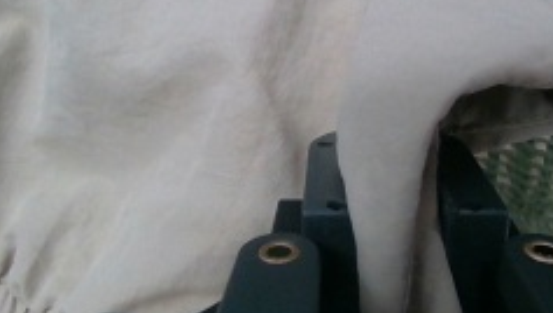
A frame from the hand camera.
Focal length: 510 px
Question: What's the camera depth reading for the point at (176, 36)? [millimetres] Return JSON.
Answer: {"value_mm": 134}

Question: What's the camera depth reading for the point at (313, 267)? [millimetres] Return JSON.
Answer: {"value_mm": 66}

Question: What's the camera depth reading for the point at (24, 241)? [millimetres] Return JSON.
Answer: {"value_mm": 138}

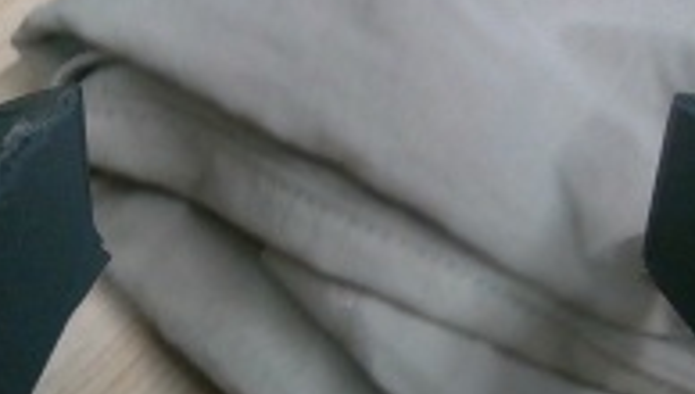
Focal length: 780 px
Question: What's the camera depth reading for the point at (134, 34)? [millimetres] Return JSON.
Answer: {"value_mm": 93}

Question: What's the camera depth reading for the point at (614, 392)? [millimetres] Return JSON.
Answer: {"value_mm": 93}

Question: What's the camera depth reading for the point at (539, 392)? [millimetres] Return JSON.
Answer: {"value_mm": 93}

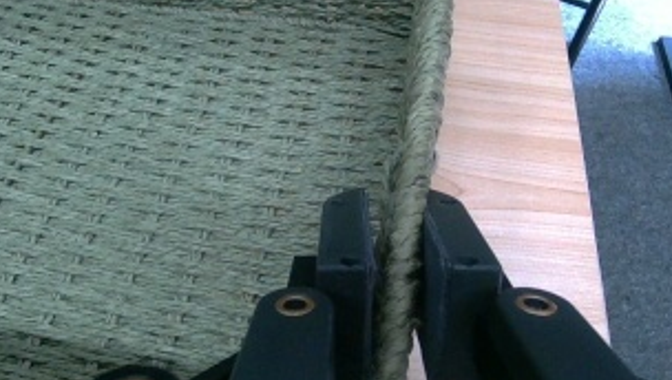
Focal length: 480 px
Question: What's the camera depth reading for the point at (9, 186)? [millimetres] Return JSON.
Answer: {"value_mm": 232}

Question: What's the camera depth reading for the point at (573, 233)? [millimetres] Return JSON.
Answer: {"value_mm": 217}

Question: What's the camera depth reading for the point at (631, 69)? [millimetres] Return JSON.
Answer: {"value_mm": 1262}

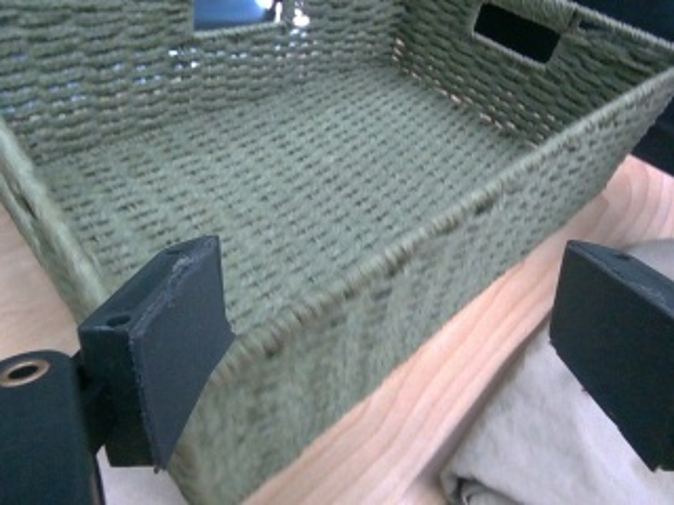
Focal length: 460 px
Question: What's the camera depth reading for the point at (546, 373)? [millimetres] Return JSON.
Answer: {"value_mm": 222}

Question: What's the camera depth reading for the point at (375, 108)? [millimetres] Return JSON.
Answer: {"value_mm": 422}

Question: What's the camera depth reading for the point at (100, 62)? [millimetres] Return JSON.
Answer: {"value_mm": 292}

